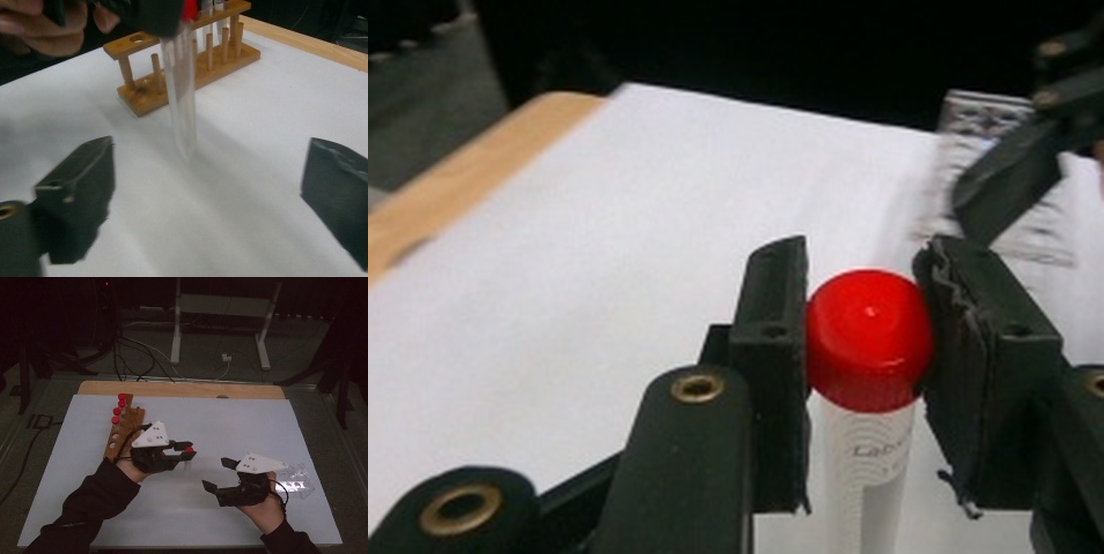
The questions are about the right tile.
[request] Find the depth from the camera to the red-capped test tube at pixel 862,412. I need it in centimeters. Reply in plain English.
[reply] Looking through the camera, the red-capped test tube at pixel 862,412 is about 8.9 cm away.
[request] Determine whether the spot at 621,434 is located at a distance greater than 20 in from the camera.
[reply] No.
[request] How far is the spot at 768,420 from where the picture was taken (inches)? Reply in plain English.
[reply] The range from the camera to the spot at 768,420 is 3.1 in.
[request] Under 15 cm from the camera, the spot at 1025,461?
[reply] Yes.
